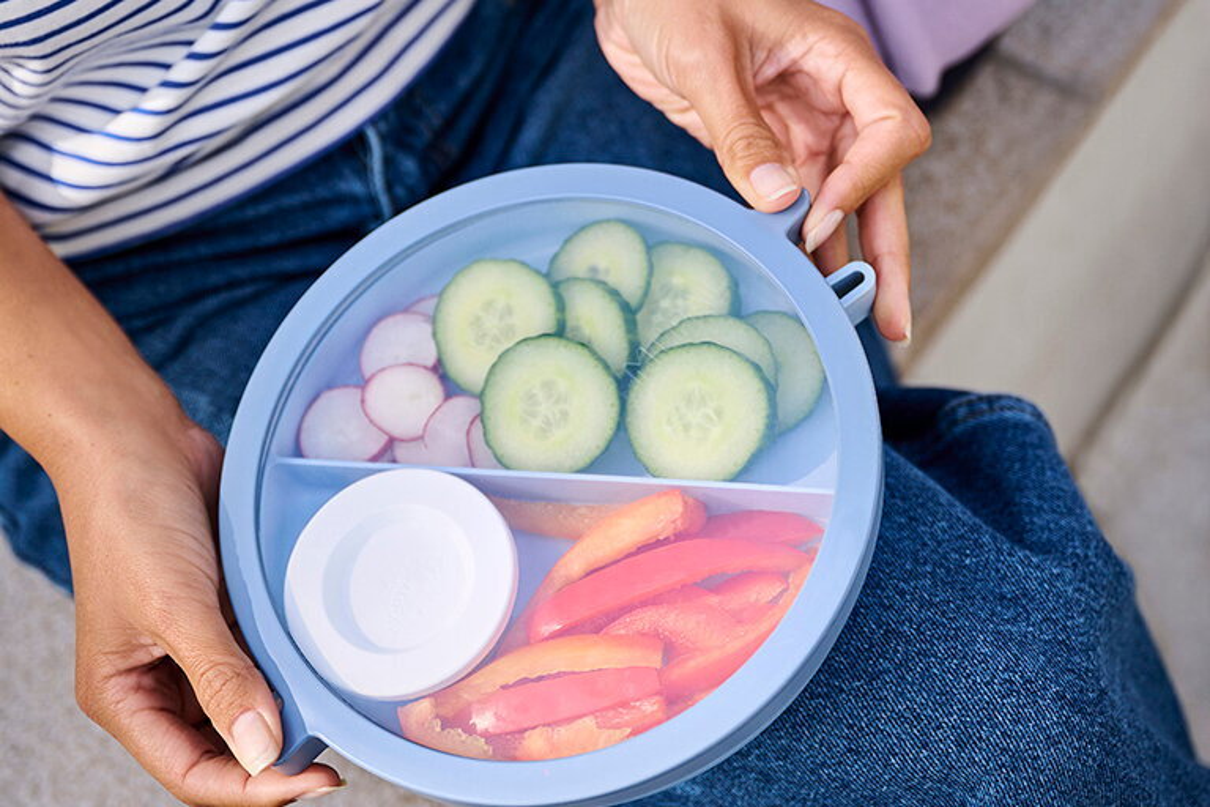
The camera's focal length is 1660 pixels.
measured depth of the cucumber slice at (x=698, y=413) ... 46.1 centimeters
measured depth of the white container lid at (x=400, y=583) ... 46.3 centimeters
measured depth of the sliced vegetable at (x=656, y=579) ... 44.7 centimeters
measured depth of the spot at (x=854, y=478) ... 44.1 centimeters
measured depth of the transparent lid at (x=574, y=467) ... 46.9 centimeters
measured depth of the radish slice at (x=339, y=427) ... 49.4 centimeters
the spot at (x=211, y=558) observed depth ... 47.8 centimeters
